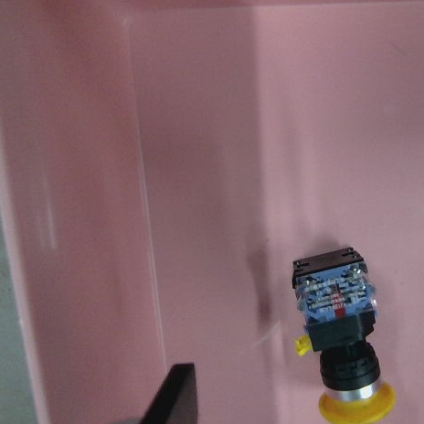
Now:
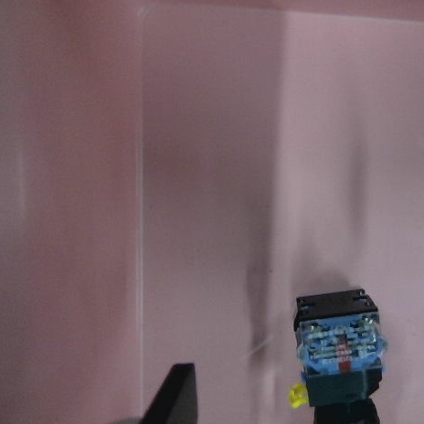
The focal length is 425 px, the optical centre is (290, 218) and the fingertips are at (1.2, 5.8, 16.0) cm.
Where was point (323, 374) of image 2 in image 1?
[322, 321]
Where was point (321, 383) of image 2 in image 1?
[321, 329]
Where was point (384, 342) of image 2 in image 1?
[372, 287]
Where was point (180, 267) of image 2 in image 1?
[187, 250]
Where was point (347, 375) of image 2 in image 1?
[343, 319]
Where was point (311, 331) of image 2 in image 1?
[307, 285]
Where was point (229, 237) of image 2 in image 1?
[228, 217]
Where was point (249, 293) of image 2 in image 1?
[251, 266]
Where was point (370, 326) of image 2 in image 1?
[359, 275]
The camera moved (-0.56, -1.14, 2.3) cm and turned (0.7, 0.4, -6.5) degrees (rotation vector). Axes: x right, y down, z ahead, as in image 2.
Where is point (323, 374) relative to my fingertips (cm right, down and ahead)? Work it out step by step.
In image 1: (322, 321)
Lens distortion: small
With the camera's turn undone = (322, 321) rotated by (-0.7, -0.4, 6.5) degrees = (307, 329)
Disparity in y = 329 - 374 = -45 px
Pixels from centre = 329 - 218 = 111 px
Depth = (focal length * move down - pixels from centre * move ahead) / disparity = (425 * (-1.14) - 111 * 2.3) / (-45) = (-484.5 - 255.3) / (-45) = -739.8 / (-45) = 16.4 cm
Right of the camera = (x - centre x) * depth / focal length = (323 - 290) * 16.4 / 425 = 1.3 cm
Down from the camera = (y - centre y) * depth / focal length = (374 - 218) * 16.4 / 425 = 6.0 cm
Offset = (right, down, depth) - fingertips = (1.3, 6.0, 16.4) - (1.2, 5.8, 16.0) = (0.1, 0.2, 0.4) cm
Between the fingers? yes
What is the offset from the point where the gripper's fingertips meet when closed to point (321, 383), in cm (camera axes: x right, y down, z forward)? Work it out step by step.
In image 1: (321, 329)
Lens distortion: small
With the camera's turn undone = (321, 329) rotated by (-0.7, -0.4, 6.5) degrees = (305, 337)
Disparity in y = 337 - 383 = -46 px
Pixels from centre = 337 - 218 = 119 px
Depth = (focal length * move down - pixels from centre * move ahead) / disparity = (425 * (-1.14) - 119 * 2.3) / (-46) = (-484.5 - 273.7) / (-46) = -758.2 / (-46) = 16.5 cm
Right of the camera = (x - centre x) * depth / focal length = (321 - 290) * 16.5 / 425 = 1.2 cm
Down from the camera = (y - centre y) * depth / focal length = (383 - 218) * 16.5 / 425 = 6.4 cm
Offset = (right, down, depth) - fingertips = (1.2, 6.4, 16.5) - (1.2, 5.8, 16.0) = (0.0, 0.6, 0.5) cm
Between the fingers? yes
